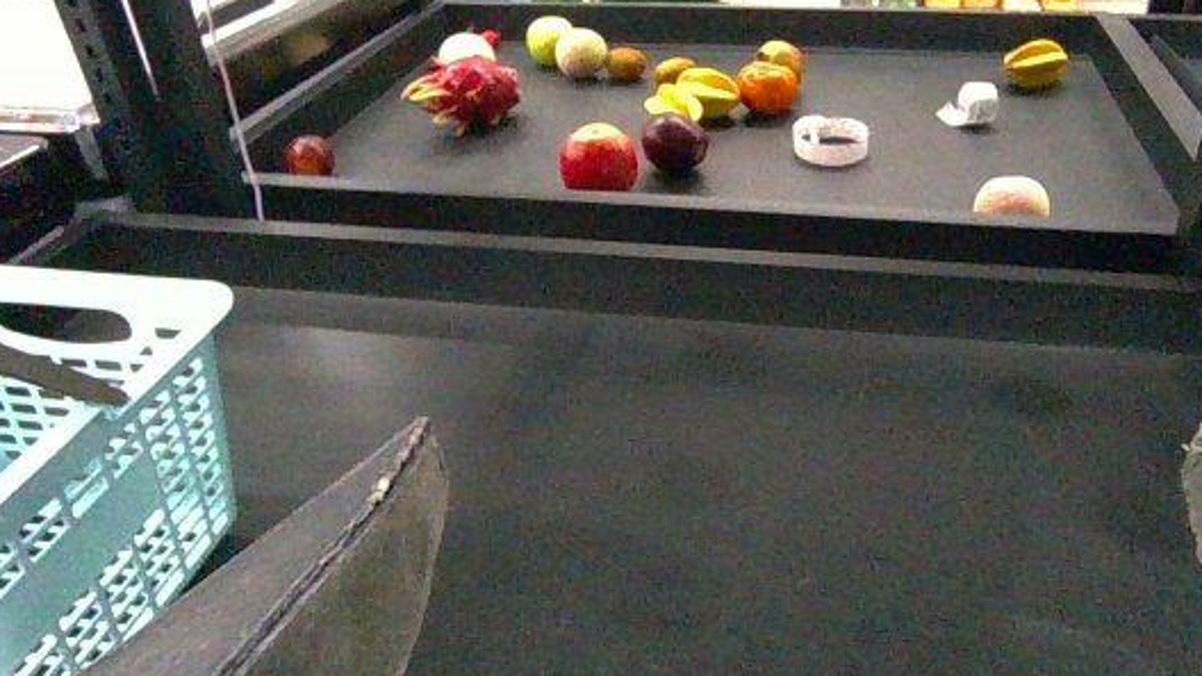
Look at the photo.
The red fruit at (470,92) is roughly 9 centimeters across.
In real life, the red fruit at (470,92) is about 14 centimeters long.
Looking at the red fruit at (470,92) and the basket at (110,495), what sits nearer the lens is the basket.
